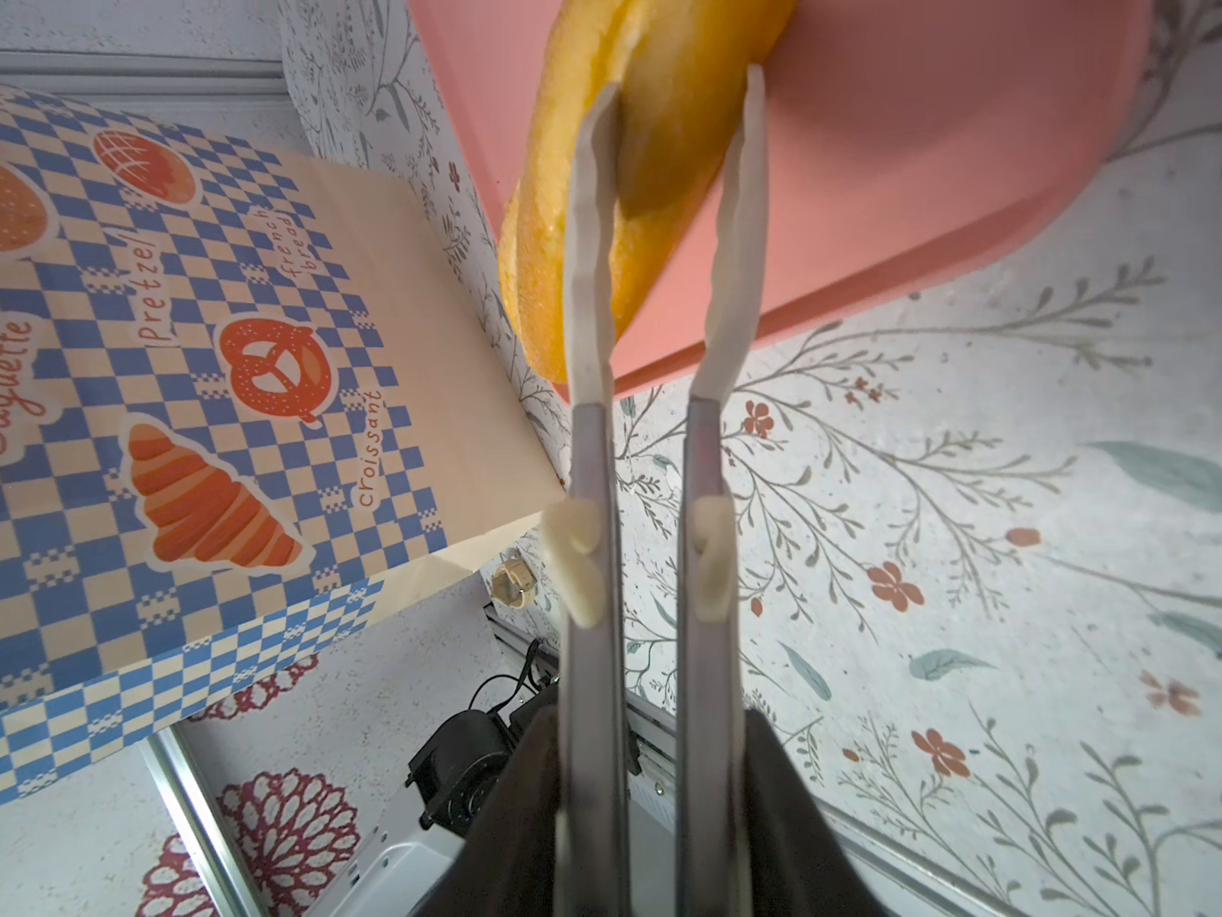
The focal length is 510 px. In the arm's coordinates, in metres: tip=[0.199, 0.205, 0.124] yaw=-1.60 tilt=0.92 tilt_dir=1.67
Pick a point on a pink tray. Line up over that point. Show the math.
Pink tray: at (945, 112)
Where the gripper would land: (947, 495)
Gap right in the picture ~ -0.026 m
Gap up in the picture ~ 0.091 m
Picture right, in the arm's axes = (cos(yaw), sin(yaw)) = (cos(-1.60), sin(-1.60)) = (-0.029, -1.000)
Picture up, in the arm's axes = (-sin(yaw), cos(yaw)) = (1.000, -0.029)
Move = gap right * picture right + gap up * picture up = -0.026 * (-0.029, -1.000) + 0.091 * (1.000, -0.029) = (0.092, 0.023) m
Goal = tip + move = (0.199, 0.205) + (0.092, 0.023) = (0.291, 0.228) m
Length of the move = sqrt(0.092**2 + 0.023**2) = 0.095 m
Lined up before the move (within 0.02 m)? 0.095 >= 0.02, so no
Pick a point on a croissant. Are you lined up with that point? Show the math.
Croissant: at (217, 523)
Where the gripper would land: (947, 495)
Gap right in the picture ~ -0.208 m
Gap up in the picture ~ -0.052 m
Picture right, in the arm's axes = (cos(yaw), sin(yaw)) = (cos(-1.60), sin(-1.60)) = (-0.029, -1.000)
Picture up, in the arm's axes = (-sin(yaw), cos(yaw)) = (1.000, -0.029)
Move = gap right * picture right + gap up * picture up = -0.208 * (-0.029, -1.000) + (-0.052) * (1.000, -0.029) = (-0.046, 0.210) m
Goal = tip + move = (0.199, 0.205) + (-0.046, 0.210) = (0.153, 0.415) m
Length of the move = sqrt((-0.046)**2 + 0.210**2) = 0.215 m
Lined up (within 0.02 m)? 0.215 >= 0.02, so no
